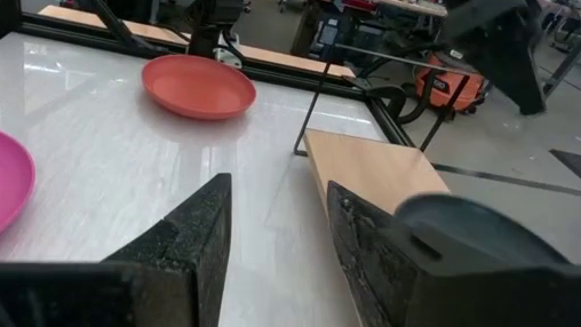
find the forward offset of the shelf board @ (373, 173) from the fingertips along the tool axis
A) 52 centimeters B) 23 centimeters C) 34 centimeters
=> C
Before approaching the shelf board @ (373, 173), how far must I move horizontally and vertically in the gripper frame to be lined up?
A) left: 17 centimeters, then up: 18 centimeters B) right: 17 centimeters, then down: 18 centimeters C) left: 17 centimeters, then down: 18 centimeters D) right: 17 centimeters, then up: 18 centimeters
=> B
